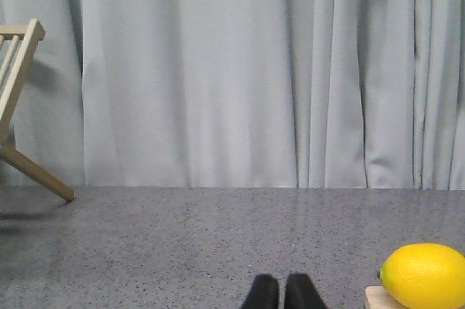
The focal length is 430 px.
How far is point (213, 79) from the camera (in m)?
0.710
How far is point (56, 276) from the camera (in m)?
0.507
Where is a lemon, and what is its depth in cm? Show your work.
Location: (430, 277)
Edges: (403, 304), (457, 250)
Apparent size = sqrt((457 - 403)**2 + (304 - 250)**2) = 76 px
True size ~ 7.2 cm
Distance = focal length * true size / apparent size = 430 * 7.2 / 76 = 40.7 cm
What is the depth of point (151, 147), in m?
0.738
